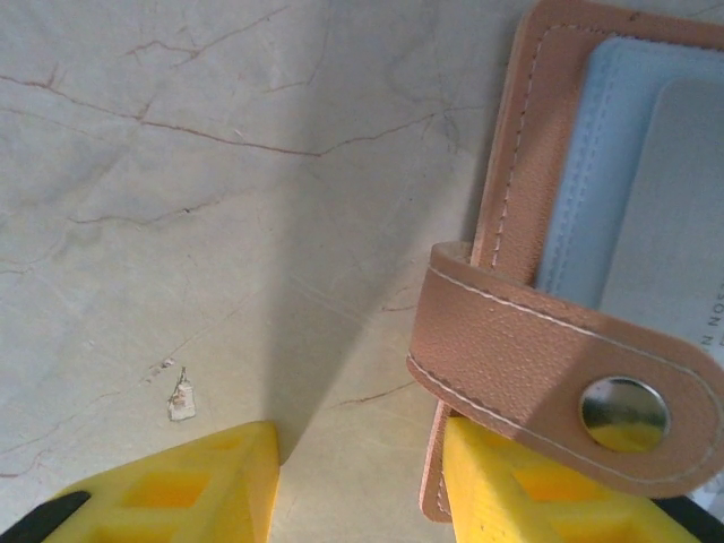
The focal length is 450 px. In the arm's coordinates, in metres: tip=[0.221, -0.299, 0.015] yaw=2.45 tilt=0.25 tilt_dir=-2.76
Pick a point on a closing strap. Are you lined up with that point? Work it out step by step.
Closing strap: at (509, 339)
Spot straight below the gripper: (359, 439)
Error right in the image ≈ 0.018 m
Error up in the image ≈ 0.032 m
Image right, in the arm's axes = (cos(yaw), sin(yaw)) = (cos(2.45), sin(2.45)) = (-0.770, 0.638)
Image up, in the arm's axes = (-sin(yaw), cos(yaw)) = (-0.638, -0.770)
Move = error right · image right + error up · image up = 0.018 · (-0.770, 0.638) + 0.032 · (-0.638, -0.770) = (-0.034, -0.013) m
Goal = tip + move = (0.221, -0.299) + (-0.034, -0.013) = (0.187, -0.312) m
Distance to move = √((-0.034)² + (-0.013)²) = 0.036 m
Lined up (within 0.02 m)? 0.036 ≥ 0.02, so no
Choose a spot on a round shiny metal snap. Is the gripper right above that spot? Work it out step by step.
Round shiny metal snap: at (622, 413)
Spot straight below the gripper: (359, 439)
Error right in the image ≈ 0.029 m
Error up in the image ≈ 0.025 m
Image right, in the arm's axes = (cos(yaw), sin(yaw)) = (cos(2.45), sin(2.45)) = (-0.770, 0.638)
Image up, in the arm's axes = (-sin(yaw), cos(yaw)) = (-0.638, -0.770)
Move = error right · image right + error up · image up = 0.029 · (-0.770, 0.638) + 0.025 · (-0.638, -0.770) = (-0.038, -0.001) m
Goal = tip + move = (0.221, -0.299) + (-0.038, -0.001) = (0.183, -0.300) m
Distance to move = √((-0.038)² + (-0.001)²) = 0.038 m
Lined up (within 0.02 m)? 0.038 ≥ 0.02, so no
